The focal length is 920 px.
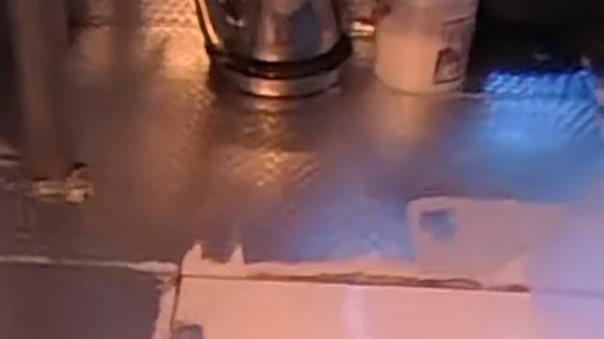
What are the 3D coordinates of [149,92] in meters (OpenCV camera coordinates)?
(-0.126, -0.063, 0.755)

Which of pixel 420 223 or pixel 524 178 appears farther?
pixel 524 178

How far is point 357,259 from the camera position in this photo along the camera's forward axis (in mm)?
615

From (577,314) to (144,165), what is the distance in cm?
31.3

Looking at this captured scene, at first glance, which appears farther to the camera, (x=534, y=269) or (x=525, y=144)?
(x=525, y=144)

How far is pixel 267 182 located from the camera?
68.1cm

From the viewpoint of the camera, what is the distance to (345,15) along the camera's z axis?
2.800ft

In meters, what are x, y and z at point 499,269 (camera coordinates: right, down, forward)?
(0.128, 0.065, 0.613)

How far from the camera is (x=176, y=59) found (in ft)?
2.706

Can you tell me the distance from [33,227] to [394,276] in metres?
0.245

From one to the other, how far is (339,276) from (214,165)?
14.7 cm

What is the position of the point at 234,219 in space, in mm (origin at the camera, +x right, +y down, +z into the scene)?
(-48, 35, 660)

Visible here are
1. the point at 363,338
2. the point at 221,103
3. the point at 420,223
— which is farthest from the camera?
the point at 221,103

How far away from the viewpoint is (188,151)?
705mm

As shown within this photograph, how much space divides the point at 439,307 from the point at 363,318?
49mm

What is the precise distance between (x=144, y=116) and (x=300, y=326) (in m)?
0.249

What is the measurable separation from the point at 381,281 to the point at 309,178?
11.9 centimetres

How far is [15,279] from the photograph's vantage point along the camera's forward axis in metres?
0.586

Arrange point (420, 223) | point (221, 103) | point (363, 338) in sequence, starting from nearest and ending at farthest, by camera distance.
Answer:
point (363, 338) < point (420, 223) < point (221, 103)

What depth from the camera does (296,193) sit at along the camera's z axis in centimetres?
67.9

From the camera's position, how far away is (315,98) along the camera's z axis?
30.49 inches

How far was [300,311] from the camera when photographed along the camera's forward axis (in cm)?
57.2
